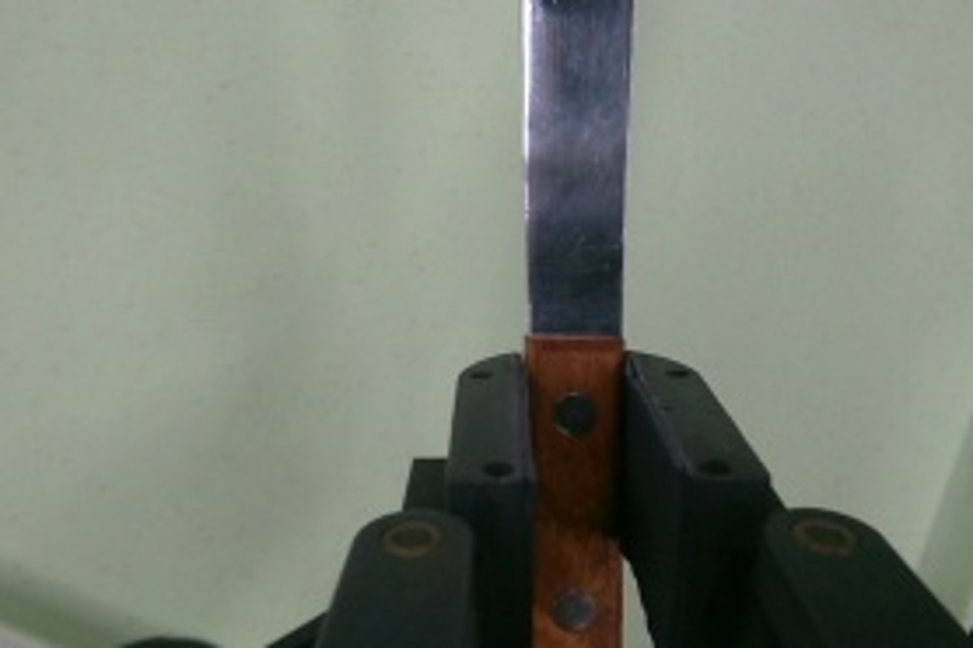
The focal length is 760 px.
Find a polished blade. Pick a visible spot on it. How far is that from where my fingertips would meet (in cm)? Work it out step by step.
Where the fingertips would meet: pixel (575, 415), depth: about 11.4 cm
Polished blade: pixel (586, 180), depth: about 9.1 cm
Forward = object depth - fingertip depth = 9.1 - 11.4 = -2.3 cm
Right of the fingertips: about -0.1 cm
Down from the fingertips: about -3.0 cm
Total distance = sqrt(forward^2 + right^2 + down^2) = sqrt((-2.3)^2 + (-0.1)^2 + (-3.0)^2) = 3.8 cm
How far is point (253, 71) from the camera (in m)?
0.16
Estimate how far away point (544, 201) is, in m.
0.09
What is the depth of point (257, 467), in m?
0.16
